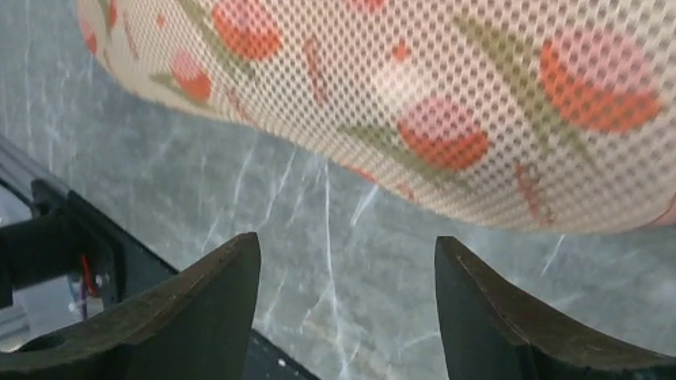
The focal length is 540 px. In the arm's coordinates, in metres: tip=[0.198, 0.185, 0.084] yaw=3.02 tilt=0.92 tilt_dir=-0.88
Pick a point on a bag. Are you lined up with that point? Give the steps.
Bag: pixel (535, 42)
Spot straight below the gripper: (424, 212)
Gap right in the image ≈ 0.040 m
Gap up in the image ≈ 0.055 m
Image right, in the arm's axes = (cos(yaw), sin(yaw)) = (cos(3.02), sin(3.02)) = (-0.993, 0.121)
Image up, in the arm's axes = (-sin(yaw), cos(yaw)) = (-0.121, -0.993)
Move = gap right · image right + gap up · image up = 0.040 · (-0.993, 0.121) + 0.055 · (-0.121, -0.993) = (-0.046, -0.050) m
Goal = tip + move = (0.198, 0.185) + (-0.046, -0.050) = (0.152, 0.135) m
Length of the move = √((-0.046)² + (-0.050)²) = 0.068 m
Lined up (within 0.02 m)? 0.068 ≥ 0.02, so no
